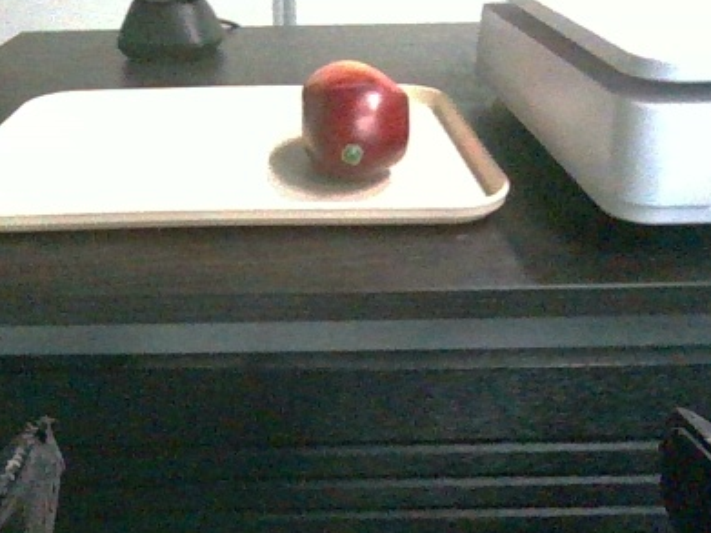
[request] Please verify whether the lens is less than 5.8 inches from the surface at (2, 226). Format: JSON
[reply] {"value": false}
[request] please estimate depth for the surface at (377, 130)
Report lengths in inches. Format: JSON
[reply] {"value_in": 15.1}
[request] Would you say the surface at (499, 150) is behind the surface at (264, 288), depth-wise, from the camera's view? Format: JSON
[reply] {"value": true}
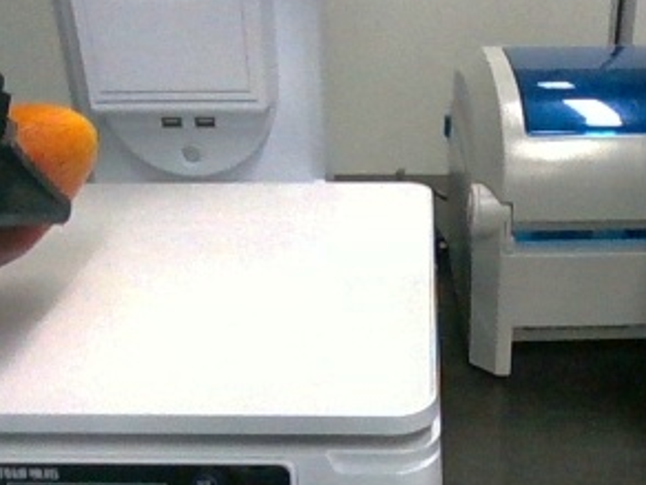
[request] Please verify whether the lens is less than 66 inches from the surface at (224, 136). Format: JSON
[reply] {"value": true}
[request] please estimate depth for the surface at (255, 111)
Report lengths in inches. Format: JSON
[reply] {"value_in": 25.5}
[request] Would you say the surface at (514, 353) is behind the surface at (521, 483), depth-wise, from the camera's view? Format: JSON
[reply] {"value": true}
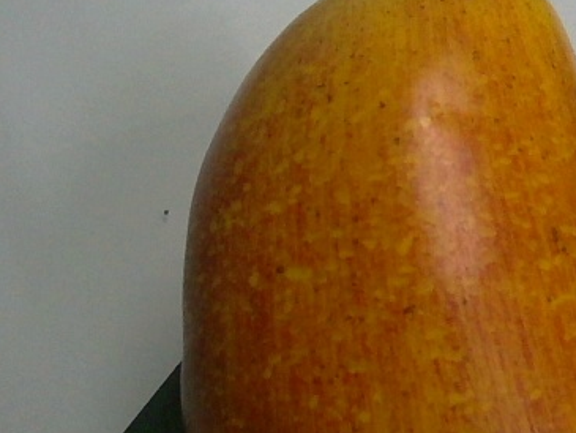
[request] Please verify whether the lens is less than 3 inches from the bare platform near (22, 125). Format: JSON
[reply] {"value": false}
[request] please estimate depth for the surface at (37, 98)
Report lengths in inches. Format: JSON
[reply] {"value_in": 6.5}
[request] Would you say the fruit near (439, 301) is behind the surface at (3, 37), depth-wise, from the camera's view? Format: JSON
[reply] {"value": false}
